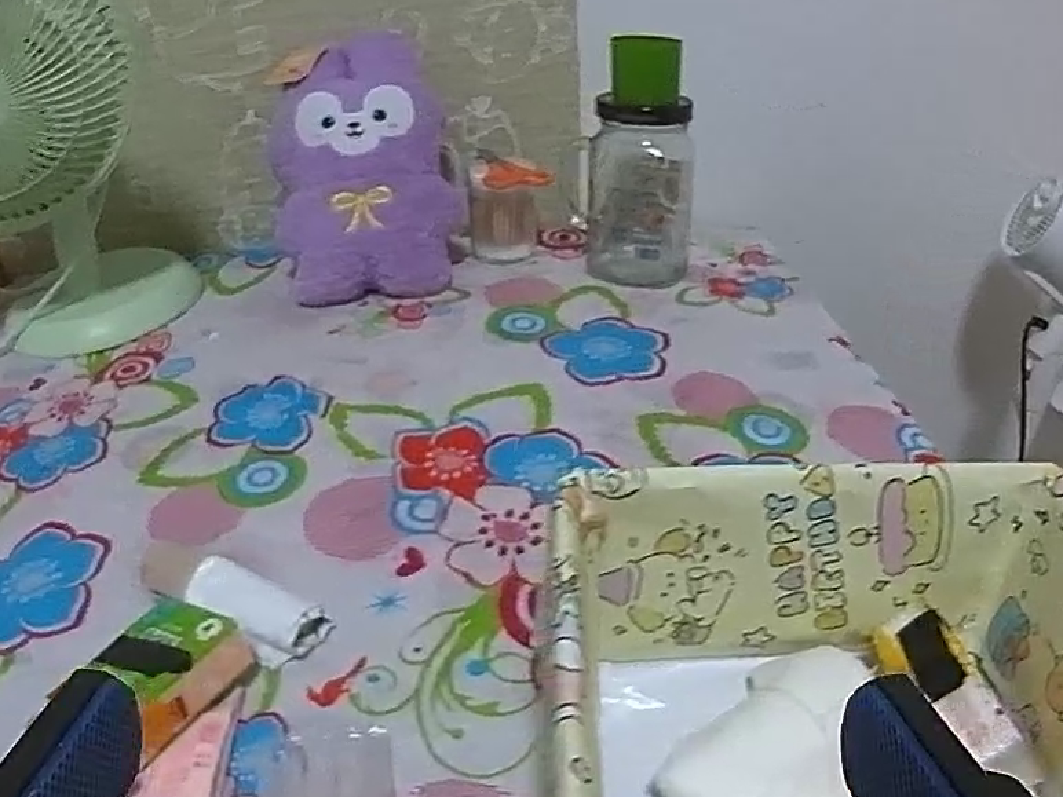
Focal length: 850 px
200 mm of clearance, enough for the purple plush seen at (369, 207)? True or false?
True.

